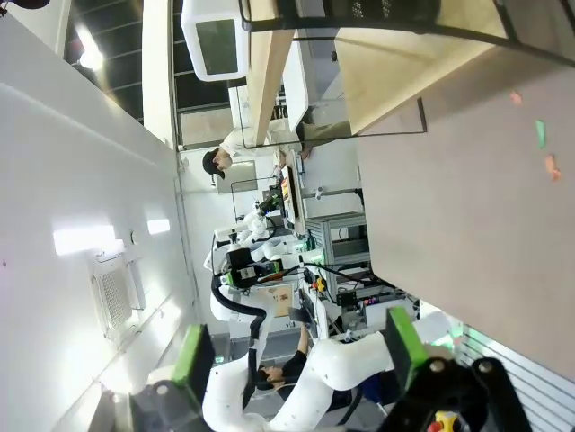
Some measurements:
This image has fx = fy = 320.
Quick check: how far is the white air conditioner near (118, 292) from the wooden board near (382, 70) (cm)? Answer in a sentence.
Measured point to point, the white air conditioner near (118, 292) and the wooden board near (382, 70) are 316.9 centimetres apart.
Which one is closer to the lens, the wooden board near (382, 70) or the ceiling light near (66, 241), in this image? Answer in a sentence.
Between the ceiling light near (66, 241) and the wooden board near (382, 70), the nearer to the camera turns out to be the wooden board.
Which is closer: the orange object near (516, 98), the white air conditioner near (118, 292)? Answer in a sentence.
In the depth comparison of the orange object near (516, 98) and the white air conditioner near (118, 292), the closer one is the orange object.
